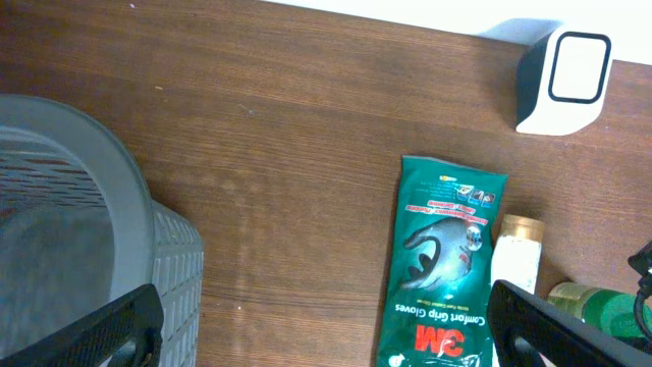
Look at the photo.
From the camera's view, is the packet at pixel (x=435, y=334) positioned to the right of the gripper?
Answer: yes
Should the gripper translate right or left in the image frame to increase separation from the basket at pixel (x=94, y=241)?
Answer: right
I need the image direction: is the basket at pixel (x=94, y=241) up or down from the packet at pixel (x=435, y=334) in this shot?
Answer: up
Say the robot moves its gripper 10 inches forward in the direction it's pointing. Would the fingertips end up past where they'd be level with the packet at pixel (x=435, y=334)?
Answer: yes
